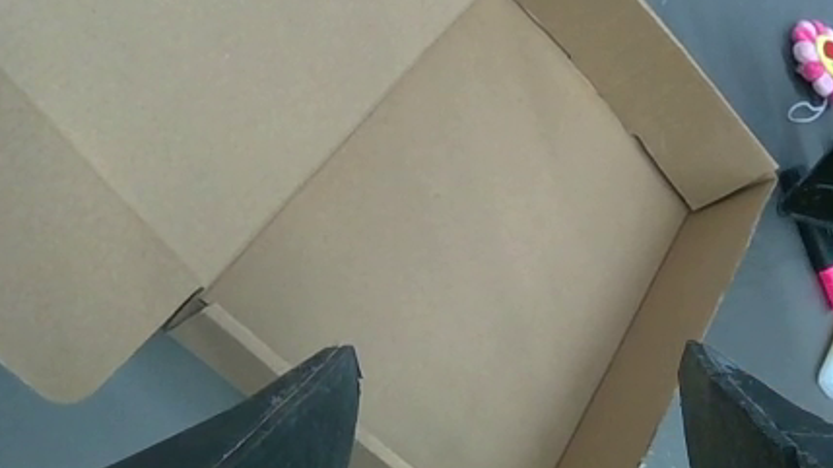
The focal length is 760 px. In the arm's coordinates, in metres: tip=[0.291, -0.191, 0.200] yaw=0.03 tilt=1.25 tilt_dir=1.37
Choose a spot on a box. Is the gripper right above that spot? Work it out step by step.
Box: at (296, 94)
Spot straight below the gripper: (251, 433)
Offset right in the picture ≈ -0.017 m (measured parallel to the ground, though from here the point appears right of the landing spot)
Offset up in the picture ≈ 0.107 m
Picture right, in the arm's axes = (cos(yaw), sin(yaw)) = (cos(0.03), sin(0.03)) = (1.000, 0.030)
Picture up, in the arm's axes = (-sin(yaw), cos(yaw)) = (-0.030, 1.000)
Move = offset right * picture right + offset up * picture up = -0.017 * (1.000, 0.030) + 0.107 * (-0.030, 1.000) = (-0.020, 0.106) m
Target = tip + move = (0.291, -0.191) + (-0.020, 0.106) = (0.271, -0.085) m
Distance to move = sqrt((-0.020)^2 + 0.106^2) = 0.108 m
Lined up (within 0.02 m)? 0.108 >= 0.02, so no
